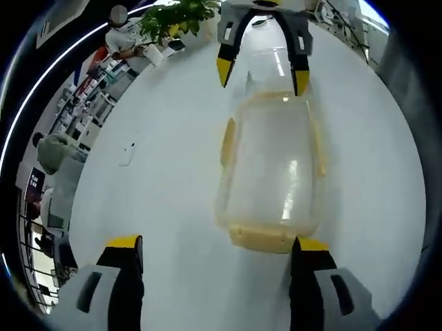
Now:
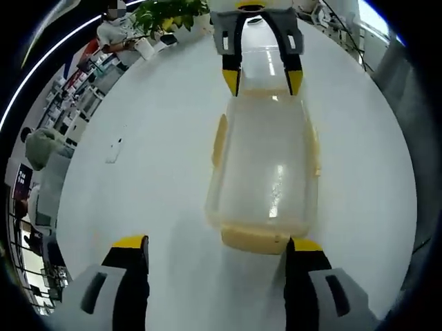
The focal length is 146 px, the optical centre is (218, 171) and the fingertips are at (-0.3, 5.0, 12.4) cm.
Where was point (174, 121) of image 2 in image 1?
[184, 126]
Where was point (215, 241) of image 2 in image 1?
[224, 242]
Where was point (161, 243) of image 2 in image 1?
[168, 245]
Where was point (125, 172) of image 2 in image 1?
[137, 175]
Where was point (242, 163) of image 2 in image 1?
[250, 164]
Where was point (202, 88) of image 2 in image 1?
[210, 93]
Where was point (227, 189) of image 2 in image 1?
[236, 190]
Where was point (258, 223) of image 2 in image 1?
[265, 223]
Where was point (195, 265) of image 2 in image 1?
[203, 266]
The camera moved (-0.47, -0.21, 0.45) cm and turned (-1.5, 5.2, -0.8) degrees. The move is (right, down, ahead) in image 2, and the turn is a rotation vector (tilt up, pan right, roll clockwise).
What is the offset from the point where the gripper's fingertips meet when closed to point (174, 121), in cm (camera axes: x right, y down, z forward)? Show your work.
Match in image 1: (184, 126)
Lens distortion: small
With the camera's turn undone = (184, 126) rotated by (1.5, -5.2, 0.8) degrees = (170, 120)
Disparity in x = 170 - 174 = -4 px, too small to triangulate
Estimated depth ≈ 22.8 cm
Right of the camera ≈ -7.4 cm
Down from the camera ≈ -8.3 cm
From the fingertips = (right, down, depth) - fingertips = (-7.4, -8.3, 22.8) - (-0.3, 5.0, 12.4) = (-7.1, -13.3, 10.4) cm
Between the fingers? no
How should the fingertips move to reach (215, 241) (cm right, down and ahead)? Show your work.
Match in image 1: (224, 242)
Lens distortion: small
With the camera's turn undone = (224, 242) rotated by (1.5, -5.2, 0.8) degrees = (210, 237)
Disparity in x = 210 - 215 = -5 px, too small to triangulate
Estimated depth ≈ 13.8 cm
Right of the camera ≈ -0.2 cm
Down from the camera ≈ 7.2 cm
From the fingertips = (right, down, depth) - fingertips = (-0.2, 7.2, 13.8) - (-0.3, 5.0, 12.4) = (0.1, 2.2, 1.4) cm
Between the fingers? no
